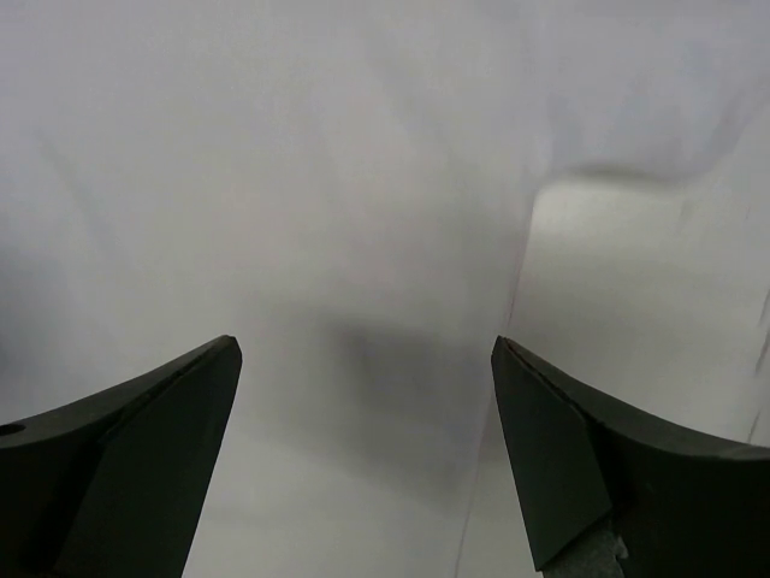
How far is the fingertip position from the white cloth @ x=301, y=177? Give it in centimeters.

Approximately 10.5 cm.

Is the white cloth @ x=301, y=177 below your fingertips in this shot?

No.

